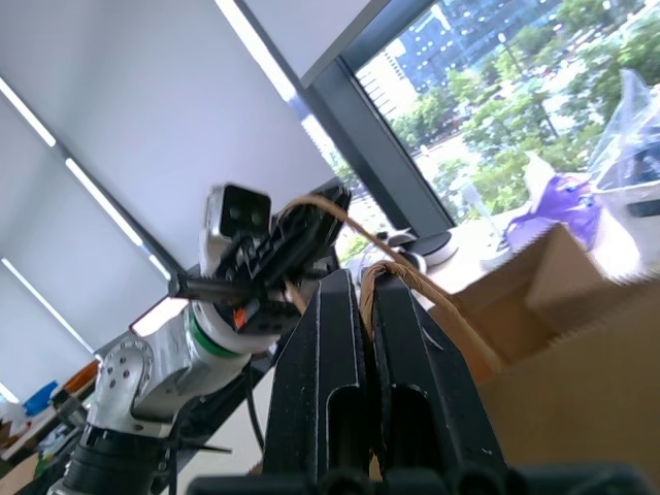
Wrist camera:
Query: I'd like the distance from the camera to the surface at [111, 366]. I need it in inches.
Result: Approximately 10.7 inches.
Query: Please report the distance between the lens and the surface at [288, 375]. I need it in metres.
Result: Approximately 0.068 metres.
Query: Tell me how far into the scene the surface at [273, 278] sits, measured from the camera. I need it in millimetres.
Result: Approximately 217 millimetres.
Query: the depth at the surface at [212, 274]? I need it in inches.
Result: Approximately 9.7 inches.
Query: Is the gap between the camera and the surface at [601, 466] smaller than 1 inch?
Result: No.
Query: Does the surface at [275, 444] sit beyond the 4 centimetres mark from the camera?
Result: Yes.
